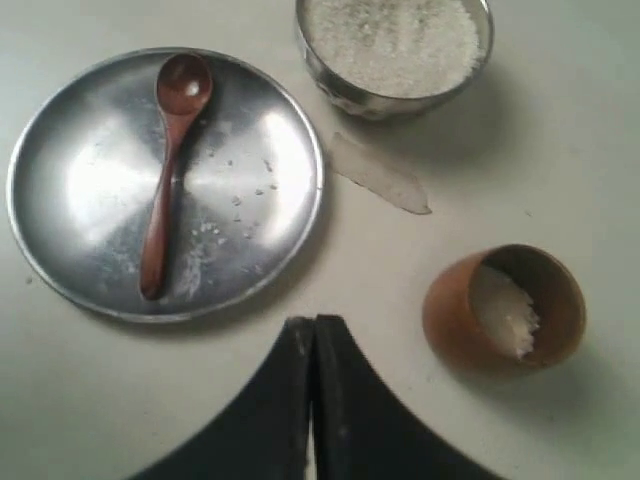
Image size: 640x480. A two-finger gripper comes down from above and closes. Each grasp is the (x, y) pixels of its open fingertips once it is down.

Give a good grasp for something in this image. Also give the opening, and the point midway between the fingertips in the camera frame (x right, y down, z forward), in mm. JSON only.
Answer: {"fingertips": [[437, 262], [501, 394]], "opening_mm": 90, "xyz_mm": [97, 68, 321]}

